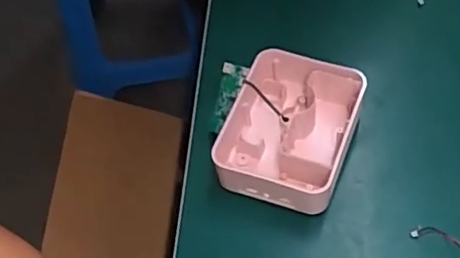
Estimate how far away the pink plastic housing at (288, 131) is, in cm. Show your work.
Edges: (308, 57), (264, 201)
Physical size ≈ 12.9 cm
Size in the image = sqrt((308 - 264)^2 + (201 - 57)^2) = 151 px
Focal length ≈ 570 px
Depth = focal length * physical size / size in the image = 570 * 12.9 / 151 = 48.7 cm
